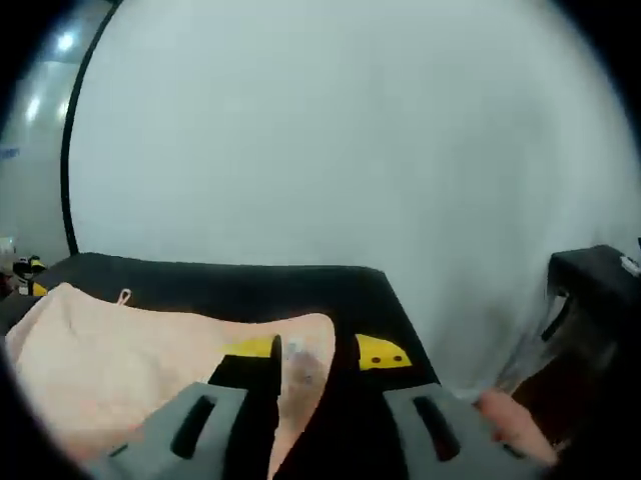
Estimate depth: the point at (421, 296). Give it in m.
0.425 m or so.
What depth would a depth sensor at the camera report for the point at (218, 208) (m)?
It's roughly 0.398 m from the lens.
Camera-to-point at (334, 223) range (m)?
Close to 0.395 m.
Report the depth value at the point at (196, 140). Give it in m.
That's 0.356 m.
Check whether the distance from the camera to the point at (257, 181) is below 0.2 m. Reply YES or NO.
NO.
